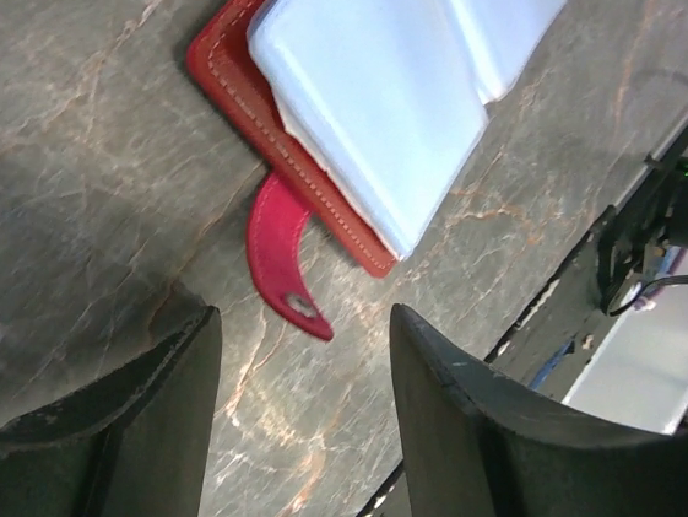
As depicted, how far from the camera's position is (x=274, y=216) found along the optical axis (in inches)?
5.99

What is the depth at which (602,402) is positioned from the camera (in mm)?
478

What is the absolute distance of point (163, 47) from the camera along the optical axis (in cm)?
11.8

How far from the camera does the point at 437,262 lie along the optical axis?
0.743 ft

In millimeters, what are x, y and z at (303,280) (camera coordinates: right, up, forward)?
(-14, -7, 173)

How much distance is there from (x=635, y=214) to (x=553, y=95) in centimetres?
15.7

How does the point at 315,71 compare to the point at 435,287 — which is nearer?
the point at 315,71

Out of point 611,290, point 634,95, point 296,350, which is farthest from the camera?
point 611,290

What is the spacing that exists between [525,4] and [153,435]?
7.74 inches

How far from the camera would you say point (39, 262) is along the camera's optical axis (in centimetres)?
11.3

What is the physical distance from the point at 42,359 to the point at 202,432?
42mm

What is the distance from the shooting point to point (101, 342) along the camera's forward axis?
12.8 cm

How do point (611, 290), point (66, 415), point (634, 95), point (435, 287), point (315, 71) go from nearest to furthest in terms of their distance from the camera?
point (66, 415) < point (315, 71) < point (435, 287) < point (634, 95) < point (611, 290)

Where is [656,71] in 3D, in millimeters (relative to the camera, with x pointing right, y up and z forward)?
(197, 118, 343)

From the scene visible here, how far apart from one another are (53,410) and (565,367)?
36.2cm

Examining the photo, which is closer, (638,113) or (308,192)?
(308,192)

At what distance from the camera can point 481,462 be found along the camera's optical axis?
0.229 ft

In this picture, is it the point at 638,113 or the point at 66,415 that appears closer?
the point at 66,415

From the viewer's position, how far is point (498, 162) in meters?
0.24

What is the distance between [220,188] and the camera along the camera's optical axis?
0.459 feet

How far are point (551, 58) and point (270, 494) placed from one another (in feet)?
0.72

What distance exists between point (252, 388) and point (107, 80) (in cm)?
10.3

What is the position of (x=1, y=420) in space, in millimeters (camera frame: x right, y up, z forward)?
(-79, -37, 117)
